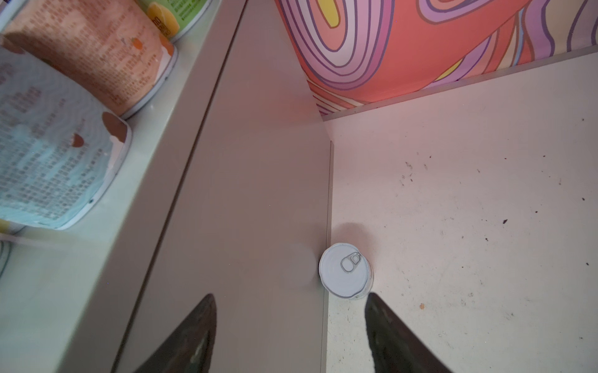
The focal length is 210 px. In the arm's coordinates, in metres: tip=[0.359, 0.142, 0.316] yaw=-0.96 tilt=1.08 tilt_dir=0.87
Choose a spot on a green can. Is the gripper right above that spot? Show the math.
Green can: at (173, 16)
Where the gripper would land: (368, 316)
Gap right in the image: about -0.063 m
Gap up in the image: about 0.186 m
Image right, in the arm's axes = (cos(yaw), sin(yaw)) = (cos(-0.96), sin(-0.96)) = (0.574, -0.819)
Image up, in the arm's axes = (-sin(yaw), cos(yaw)) = (0.819, 0.574)
Move = gap right * image right + gap up * image up = -0.063 * (0.574, -0.819) + 0.186 * (0.819, 0.574) = (0.116, 0.158) m
Target = tip + move = (0.359, 0.142) + (0.116, 0.158) = (0.475, 0.300) m
Distance to move = sqrt(0.116^2 + 0.158^2) = 0.196 m
Lined up (within 0.02 m)? 0.196 >= 0.02, so no
